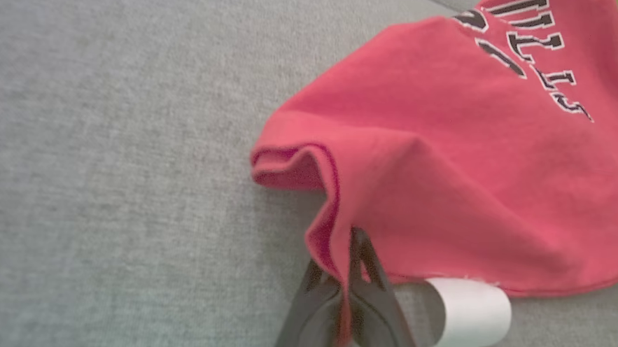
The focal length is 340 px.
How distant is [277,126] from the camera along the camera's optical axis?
0.108 meters

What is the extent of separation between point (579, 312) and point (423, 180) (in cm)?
9.5

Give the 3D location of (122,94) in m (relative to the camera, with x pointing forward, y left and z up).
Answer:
(0.117, 0.059, 0.025)

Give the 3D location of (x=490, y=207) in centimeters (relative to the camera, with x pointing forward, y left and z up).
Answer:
(10.6, -6.0, -1.1)

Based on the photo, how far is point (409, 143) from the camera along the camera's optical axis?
3.70 inches

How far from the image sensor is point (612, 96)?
0.829ft

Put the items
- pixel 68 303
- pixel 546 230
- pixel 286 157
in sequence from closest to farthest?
1. pixel 68 303
2. pixel 286 157
3. pixel 546 230

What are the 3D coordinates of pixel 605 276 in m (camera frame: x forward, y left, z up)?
(0.122, -0.121, -0.042)

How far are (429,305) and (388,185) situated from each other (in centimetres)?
4.4

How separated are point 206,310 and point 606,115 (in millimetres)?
309

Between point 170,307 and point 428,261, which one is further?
point 428,261

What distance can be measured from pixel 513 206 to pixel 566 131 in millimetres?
42

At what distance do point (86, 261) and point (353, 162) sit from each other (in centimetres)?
6.9

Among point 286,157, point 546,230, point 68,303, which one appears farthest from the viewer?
point 546,230

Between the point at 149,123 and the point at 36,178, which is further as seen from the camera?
the point at 149,123

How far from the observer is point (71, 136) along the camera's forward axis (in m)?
0.102

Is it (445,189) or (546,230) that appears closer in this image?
(445,189)

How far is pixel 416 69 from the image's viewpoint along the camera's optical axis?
12.2 cm

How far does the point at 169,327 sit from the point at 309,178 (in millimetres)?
55

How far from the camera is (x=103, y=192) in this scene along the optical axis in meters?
0.095

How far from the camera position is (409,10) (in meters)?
0.256

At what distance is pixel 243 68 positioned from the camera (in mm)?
143

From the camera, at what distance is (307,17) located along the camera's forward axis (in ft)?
0.615
